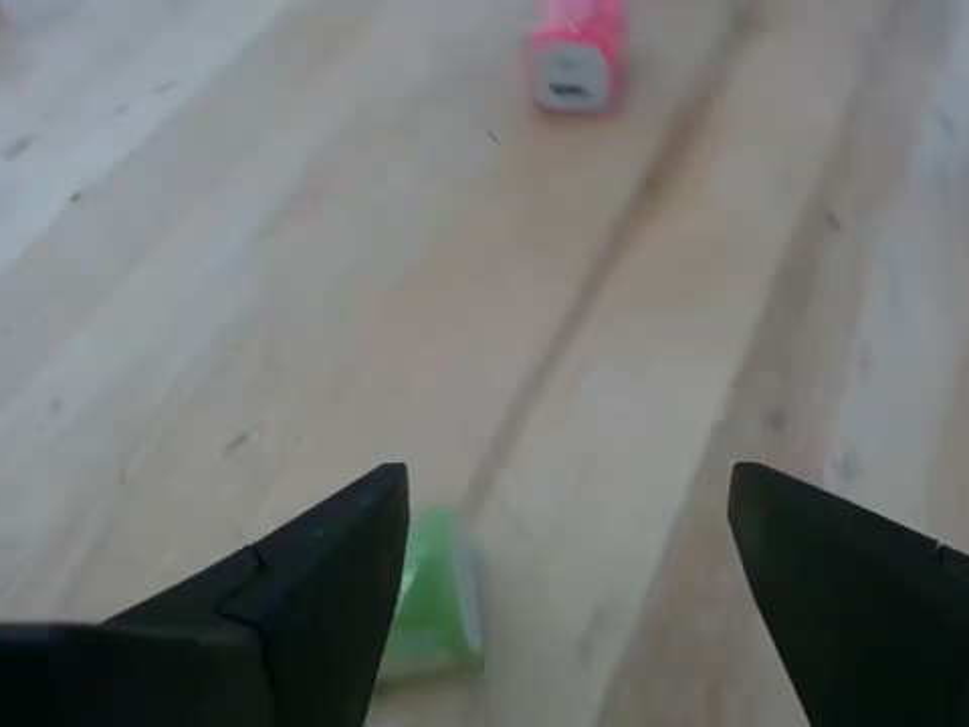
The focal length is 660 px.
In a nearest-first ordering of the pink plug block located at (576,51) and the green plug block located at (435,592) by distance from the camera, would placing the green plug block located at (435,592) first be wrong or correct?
correct
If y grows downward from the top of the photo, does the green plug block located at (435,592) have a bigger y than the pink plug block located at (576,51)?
yes
